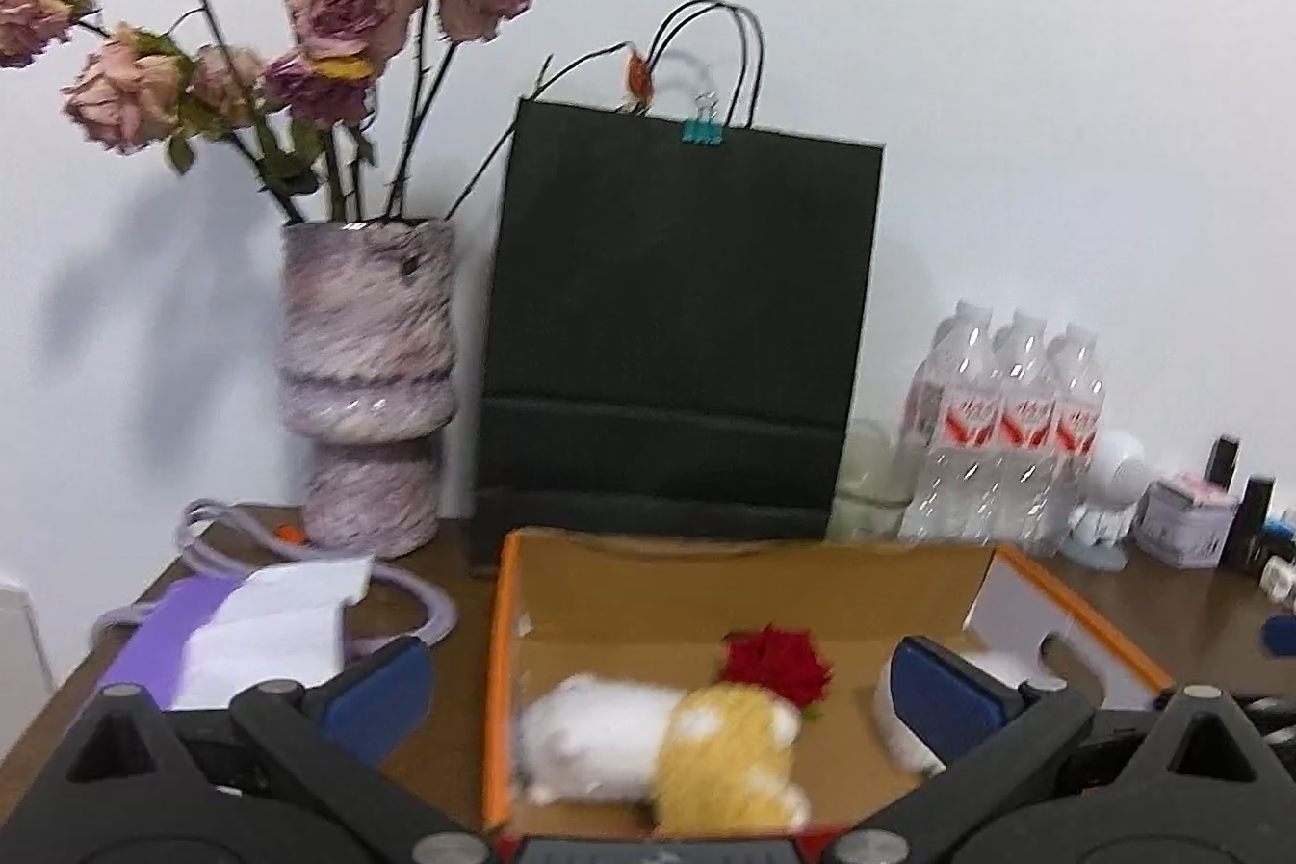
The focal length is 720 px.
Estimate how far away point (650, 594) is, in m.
0.427
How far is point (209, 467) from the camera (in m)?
0.566
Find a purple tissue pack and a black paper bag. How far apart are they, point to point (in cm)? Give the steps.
Purple tissue pack: at (159, 645), depth ≈ 24.4 cm
Black paper bag: at (677, 338), depth ≈ 47.3 cm
Gap in the image plane ≈ 27.6 cm
Depth gap = 47.3 - 24.4 = 22.9 cm
Total distance = √(gap in the image plane² + depth gap²) = √(27.6² + 22.9²) = 35.9 cm
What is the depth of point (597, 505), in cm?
50.0
